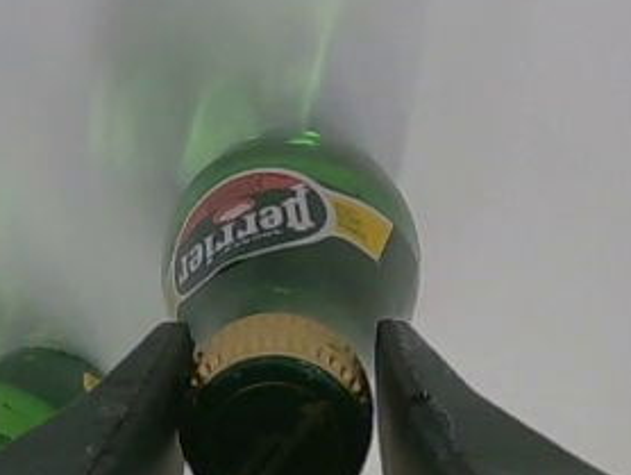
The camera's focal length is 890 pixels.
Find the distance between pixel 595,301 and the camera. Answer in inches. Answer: about 12.2 in
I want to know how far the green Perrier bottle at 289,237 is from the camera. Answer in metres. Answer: about 0.180 m
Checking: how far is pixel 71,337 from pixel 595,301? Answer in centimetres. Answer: about 18.3 cm
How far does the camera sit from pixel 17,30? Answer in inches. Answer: about 11.4 in
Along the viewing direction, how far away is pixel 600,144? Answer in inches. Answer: about 11.8 in
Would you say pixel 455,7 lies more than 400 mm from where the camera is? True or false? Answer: false
